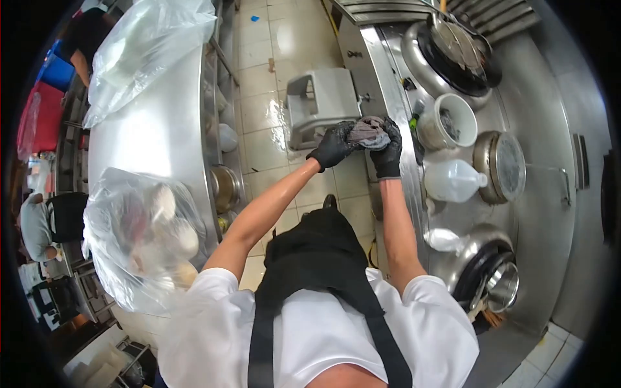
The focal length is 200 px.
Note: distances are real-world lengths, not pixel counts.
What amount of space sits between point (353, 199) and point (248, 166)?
2.679 feet

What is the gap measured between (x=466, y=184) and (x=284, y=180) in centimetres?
53.7

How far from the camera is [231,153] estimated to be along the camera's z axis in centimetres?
116.8

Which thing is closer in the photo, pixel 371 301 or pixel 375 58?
pixel 371 301

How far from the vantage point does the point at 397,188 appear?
0.462 meters

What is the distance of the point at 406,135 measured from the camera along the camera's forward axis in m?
0.649

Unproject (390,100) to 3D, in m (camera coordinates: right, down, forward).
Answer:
(0.285, -0.370, 0.638)

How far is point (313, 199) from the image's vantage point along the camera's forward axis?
56.27 inches

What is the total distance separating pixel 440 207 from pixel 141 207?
1.040 metres

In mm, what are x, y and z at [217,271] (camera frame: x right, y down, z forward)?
(-139, 103, 249)

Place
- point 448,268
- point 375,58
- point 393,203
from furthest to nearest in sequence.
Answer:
point 448,268 > point 375,58 > point 393,203

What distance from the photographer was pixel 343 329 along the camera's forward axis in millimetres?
199

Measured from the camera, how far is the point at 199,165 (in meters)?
0.529

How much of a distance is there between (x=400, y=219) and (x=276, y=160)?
51.12 inches

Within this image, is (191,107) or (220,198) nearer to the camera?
(191,107)

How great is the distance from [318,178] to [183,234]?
1.065 m

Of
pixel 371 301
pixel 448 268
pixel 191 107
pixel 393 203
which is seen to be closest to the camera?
pixel 371 301

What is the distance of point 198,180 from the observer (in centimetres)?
53.0

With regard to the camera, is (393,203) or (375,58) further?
(375,58)

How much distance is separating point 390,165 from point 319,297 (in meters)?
0.355

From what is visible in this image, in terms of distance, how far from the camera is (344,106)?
952 mm

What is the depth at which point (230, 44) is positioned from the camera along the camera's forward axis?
119.7 cm

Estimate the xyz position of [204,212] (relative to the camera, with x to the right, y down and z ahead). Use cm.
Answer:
(-33.7, 3.9, 54.0)
